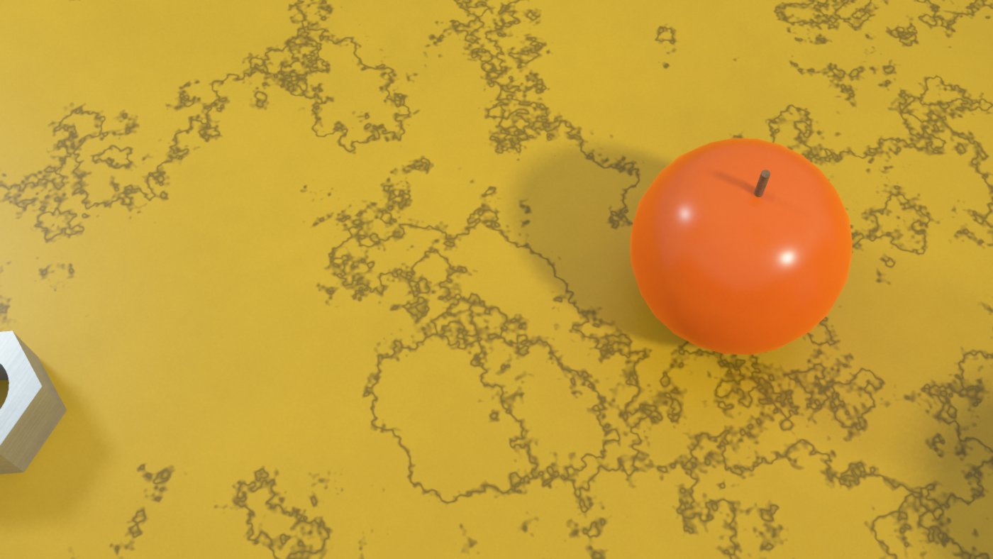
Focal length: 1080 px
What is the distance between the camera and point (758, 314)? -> approximately 303 mm
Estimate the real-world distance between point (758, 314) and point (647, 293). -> approximately 35 mm
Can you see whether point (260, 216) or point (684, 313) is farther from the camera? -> point (260, 216)
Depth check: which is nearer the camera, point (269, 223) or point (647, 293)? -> point (647, 293)
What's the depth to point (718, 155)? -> approximately 313 mm
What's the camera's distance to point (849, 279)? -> approximately 356 mm
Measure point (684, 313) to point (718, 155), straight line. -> approximately 47 mm
